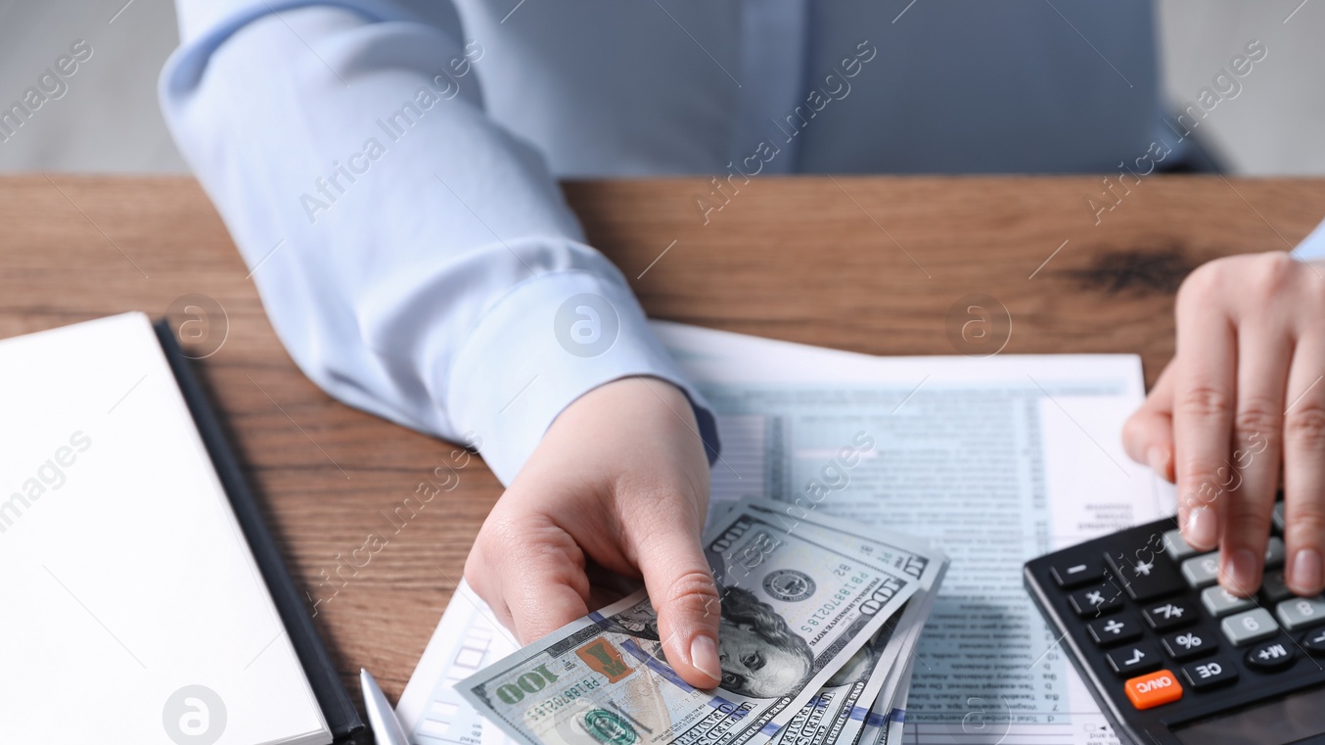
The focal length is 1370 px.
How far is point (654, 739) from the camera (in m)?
0.413
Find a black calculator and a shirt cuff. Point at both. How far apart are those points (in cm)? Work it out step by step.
Black calculator: pixel (1257, 671), depth ≈ 44.5 cm
Shirt cuff: pixel (555, 363), depth ≈ 51.2 cm
Difference across the image ≈ 26.2 cm
Depth difference = 51.2 − 44.5 = 6.7 cm
Total distance = √(difference across the image² + depth difference²) = √(26.2² + 6.7²) = 27.0 cm
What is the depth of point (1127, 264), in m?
0.589
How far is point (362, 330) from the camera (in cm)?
53.6
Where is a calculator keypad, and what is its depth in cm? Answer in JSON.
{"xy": [1210, 622], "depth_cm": 46.0}
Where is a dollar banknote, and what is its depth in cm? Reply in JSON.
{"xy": [685, 725], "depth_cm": 41.9}
